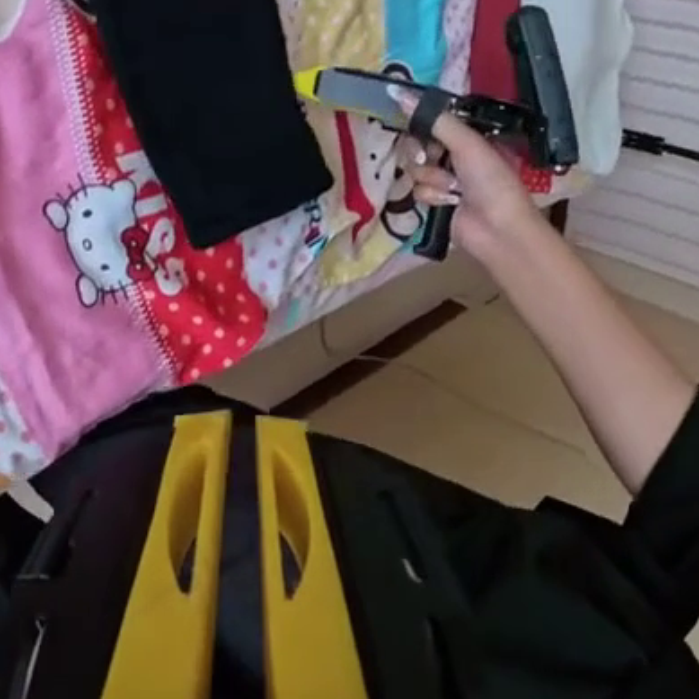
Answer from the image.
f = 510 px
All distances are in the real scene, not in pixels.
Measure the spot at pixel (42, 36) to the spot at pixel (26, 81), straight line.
36 millimetres.
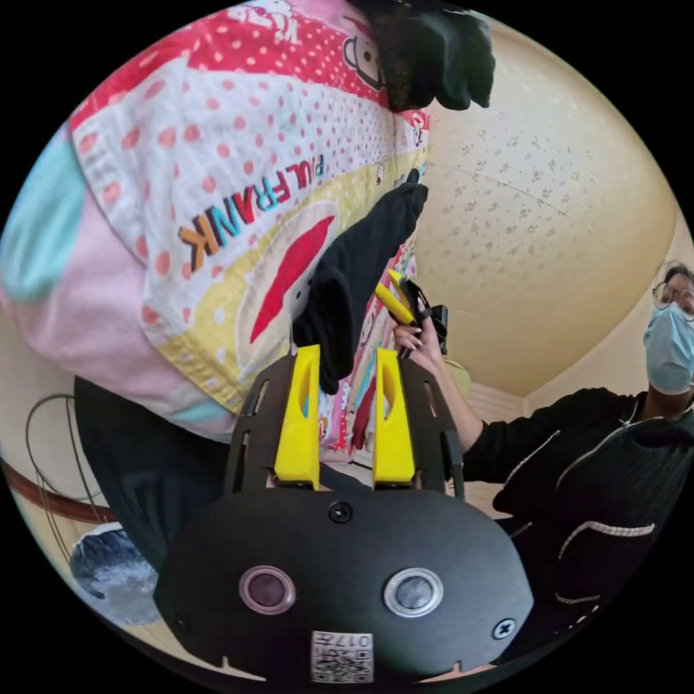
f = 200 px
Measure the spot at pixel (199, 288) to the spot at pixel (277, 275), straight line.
100 millimetres.
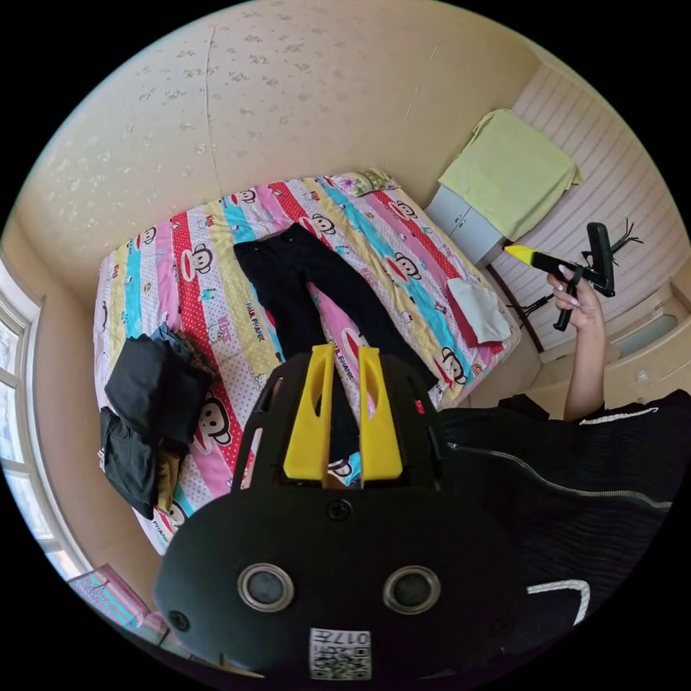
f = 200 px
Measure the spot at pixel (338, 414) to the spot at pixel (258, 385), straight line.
335 millimetres.
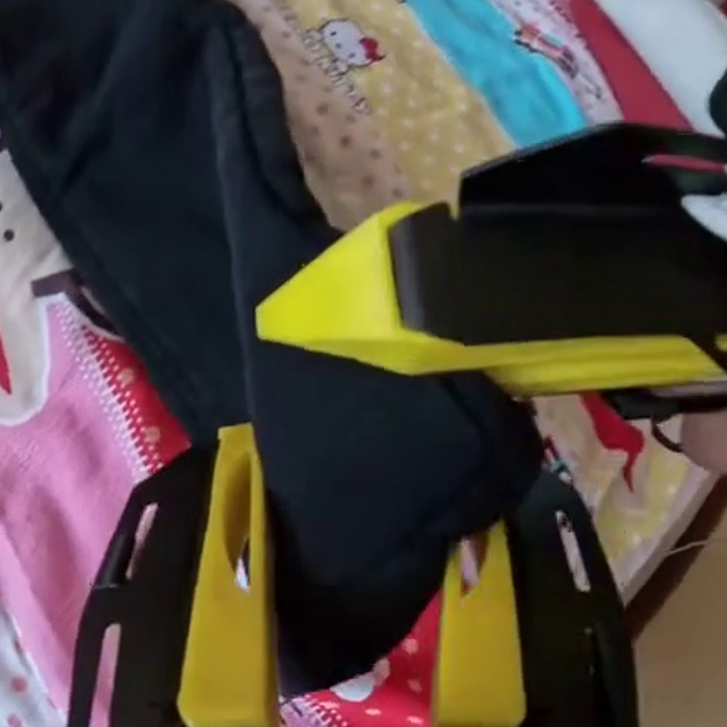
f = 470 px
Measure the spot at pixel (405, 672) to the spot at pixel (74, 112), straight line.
370 millimetres.
